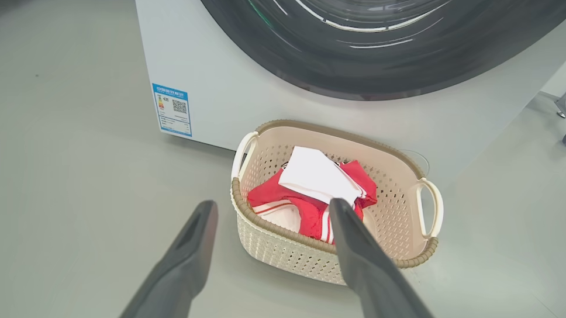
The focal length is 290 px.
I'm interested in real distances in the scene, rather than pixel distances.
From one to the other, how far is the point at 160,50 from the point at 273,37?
7.13 inches

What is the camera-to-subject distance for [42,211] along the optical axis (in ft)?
1.23

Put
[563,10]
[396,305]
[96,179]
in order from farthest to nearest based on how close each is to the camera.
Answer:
[96,179]
[563,10]
[396,305]

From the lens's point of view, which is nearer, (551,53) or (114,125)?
(551,53)

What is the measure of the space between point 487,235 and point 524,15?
1.499ft

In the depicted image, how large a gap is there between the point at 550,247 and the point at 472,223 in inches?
7.31

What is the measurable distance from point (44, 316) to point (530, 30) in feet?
2.14

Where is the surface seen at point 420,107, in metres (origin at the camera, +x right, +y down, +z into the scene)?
(0.206, -0.076, 0.438)

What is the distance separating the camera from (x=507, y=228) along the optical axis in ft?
2.05

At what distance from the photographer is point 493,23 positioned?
1.106ft

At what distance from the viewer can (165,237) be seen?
427mm

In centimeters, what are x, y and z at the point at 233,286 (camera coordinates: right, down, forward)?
(-7.6, 19.7, 42.6)

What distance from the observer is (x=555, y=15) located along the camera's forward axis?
0.31 m

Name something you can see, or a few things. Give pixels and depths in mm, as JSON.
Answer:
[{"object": "white cloth", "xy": [316, 177], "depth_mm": 433}, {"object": "washing machine door", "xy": [362, 70], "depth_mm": 405}, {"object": "blue label", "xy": [172, 109], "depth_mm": 514}]

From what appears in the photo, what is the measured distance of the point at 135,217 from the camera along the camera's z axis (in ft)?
1.40

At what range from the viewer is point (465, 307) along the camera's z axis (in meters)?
0.48

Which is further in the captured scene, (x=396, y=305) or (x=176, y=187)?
(x=176, y=187)

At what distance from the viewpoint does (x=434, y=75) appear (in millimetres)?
382
